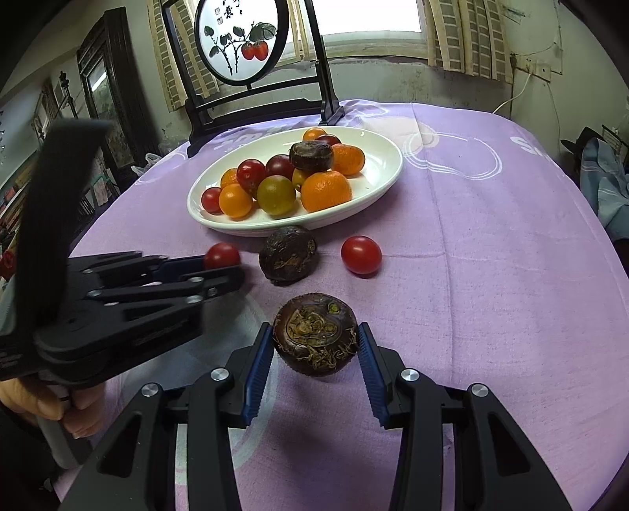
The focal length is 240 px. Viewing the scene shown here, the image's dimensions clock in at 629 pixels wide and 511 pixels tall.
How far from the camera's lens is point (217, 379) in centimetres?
7.2

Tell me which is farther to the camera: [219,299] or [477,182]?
[477,182]

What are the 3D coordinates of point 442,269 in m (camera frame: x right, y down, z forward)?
(0.098, 0.001, 0.169)

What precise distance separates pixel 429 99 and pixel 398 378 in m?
1.121

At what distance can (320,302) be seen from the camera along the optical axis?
0.386ft

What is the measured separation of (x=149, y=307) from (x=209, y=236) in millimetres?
175

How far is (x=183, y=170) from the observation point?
412 millimetres

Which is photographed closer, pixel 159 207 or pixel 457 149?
pixel 457 149

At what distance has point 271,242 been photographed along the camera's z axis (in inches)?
6.61

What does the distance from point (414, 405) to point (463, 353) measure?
89 mm

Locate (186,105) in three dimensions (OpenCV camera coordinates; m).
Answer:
(-0.321, -0.401, 0.437)

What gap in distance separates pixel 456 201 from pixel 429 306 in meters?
0.130

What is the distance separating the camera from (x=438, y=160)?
0.263m

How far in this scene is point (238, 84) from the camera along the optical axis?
406 millimetres

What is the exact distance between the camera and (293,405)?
12.7cm

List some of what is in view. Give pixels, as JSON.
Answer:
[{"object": "plate", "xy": [387, 177]}, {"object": "round painted panel", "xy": [240, 39]}, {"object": "dark brown water chestnut", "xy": [315, 340]}]

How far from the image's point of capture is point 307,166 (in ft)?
0.666

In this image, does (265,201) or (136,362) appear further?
(265,201)
